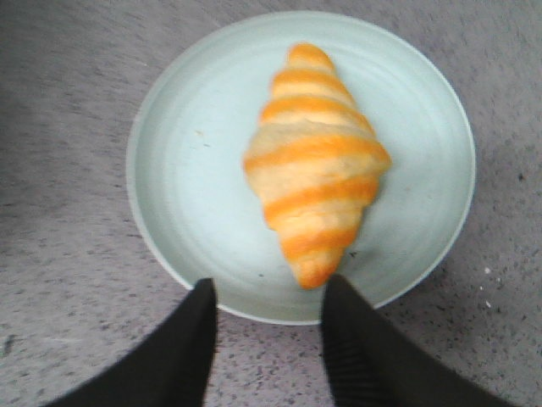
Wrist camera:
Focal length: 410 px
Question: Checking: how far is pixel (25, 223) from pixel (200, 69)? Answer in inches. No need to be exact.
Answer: 6 inches

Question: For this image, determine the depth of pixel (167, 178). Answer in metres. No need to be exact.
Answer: 0.27 metres

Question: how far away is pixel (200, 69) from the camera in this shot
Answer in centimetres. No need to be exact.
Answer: 28 centimetres

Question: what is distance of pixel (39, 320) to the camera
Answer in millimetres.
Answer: 245 millimetres

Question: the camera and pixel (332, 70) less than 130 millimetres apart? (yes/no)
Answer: no

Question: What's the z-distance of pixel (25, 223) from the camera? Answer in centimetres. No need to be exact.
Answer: 27 centimetres

